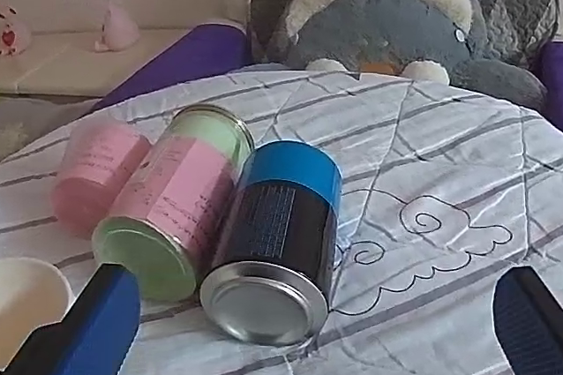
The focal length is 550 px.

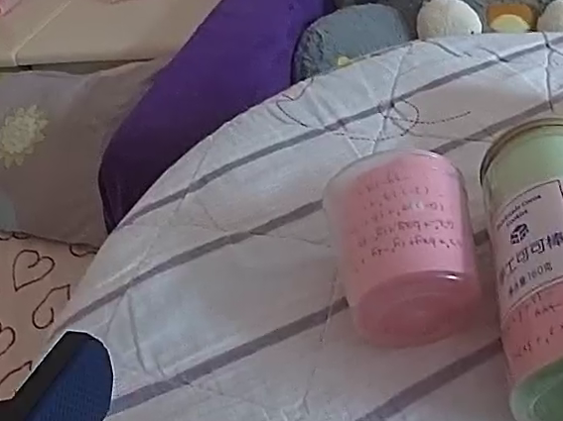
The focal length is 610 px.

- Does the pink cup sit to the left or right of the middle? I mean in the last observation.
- right
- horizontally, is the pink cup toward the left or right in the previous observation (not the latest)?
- left
